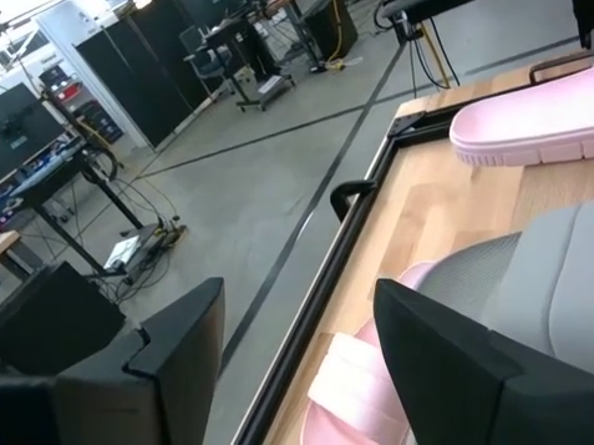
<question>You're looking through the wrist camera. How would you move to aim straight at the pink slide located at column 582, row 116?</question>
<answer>9.1 inches to the right and 1.1 inches up.</answer>
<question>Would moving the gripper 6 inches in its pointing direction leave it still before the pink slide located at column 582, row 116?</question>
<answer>Yes.</answer>
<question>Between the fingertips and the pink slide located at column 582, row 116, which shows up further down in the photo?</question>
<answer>The fingertips.</answer>
